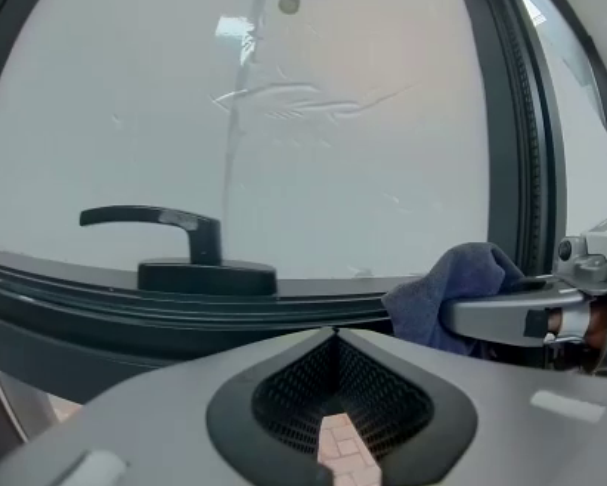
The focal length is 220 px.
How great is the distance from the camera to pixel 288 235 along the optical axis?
0.236m

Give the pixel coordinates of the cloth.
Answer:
(454, 281)

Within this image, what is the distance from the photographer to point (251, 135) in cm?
21.6

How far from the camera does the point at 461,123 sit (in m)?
0.267

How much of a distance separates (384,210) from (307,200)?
0.314 feet

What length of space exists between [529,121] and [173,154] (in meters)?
0.481

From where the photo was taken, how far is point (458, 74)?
258mm

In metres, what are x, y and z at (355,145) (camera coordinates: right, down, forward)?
(0.059, -0.113, 0.239)

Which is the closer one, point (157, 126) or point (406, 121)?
point (157, 126)

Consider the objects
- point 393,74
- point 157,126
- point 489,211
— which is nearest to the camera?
point 157,126

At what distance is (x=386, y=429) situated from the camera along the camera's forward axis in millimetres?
67

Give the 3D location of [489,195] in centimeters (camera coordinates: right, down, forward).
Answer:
(30.5, -7.5, 28.8)

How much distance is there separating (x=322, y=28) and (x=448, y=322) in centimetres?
35.2

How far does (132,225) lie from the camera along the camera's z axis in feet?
0.667

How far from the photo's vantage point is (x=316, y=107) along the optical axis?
0.737 ft

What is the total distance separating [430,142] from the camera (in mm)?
259

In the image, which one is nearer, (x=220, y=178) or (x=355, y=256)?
(x=220, y=178)

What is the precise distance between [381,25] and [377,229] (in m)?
0.301
